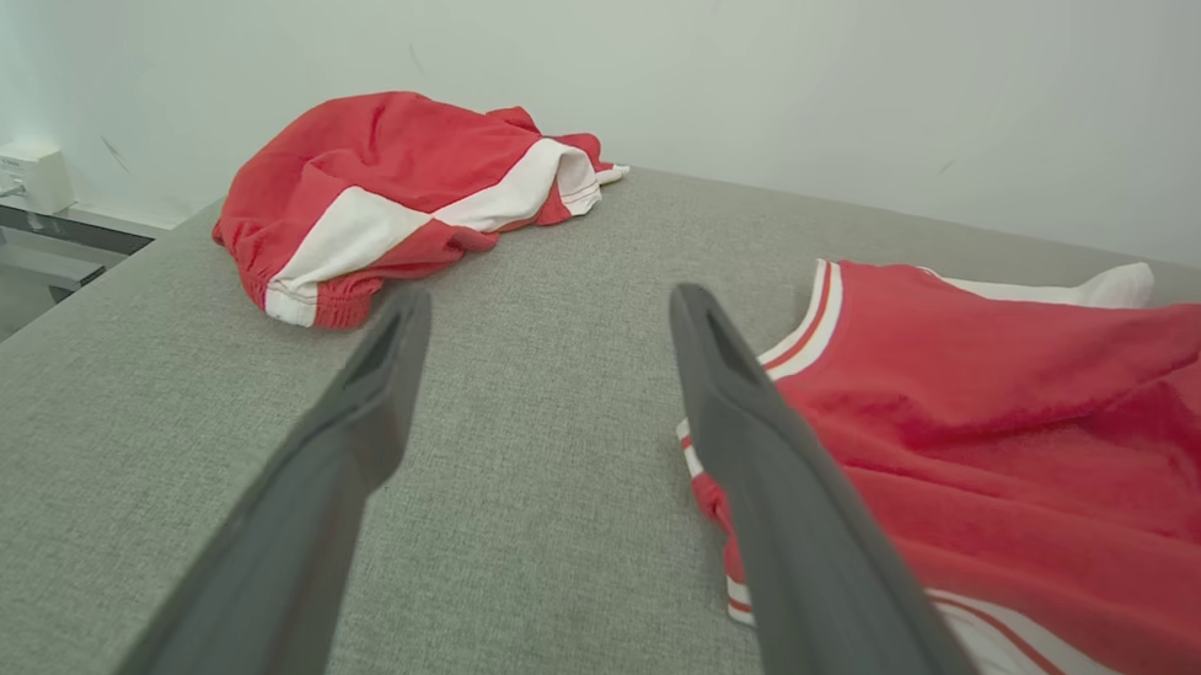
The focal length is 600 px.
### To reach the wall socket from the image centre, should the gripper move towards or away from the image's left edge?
Towards.

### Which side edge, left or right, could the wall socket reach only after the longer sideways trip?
Right.

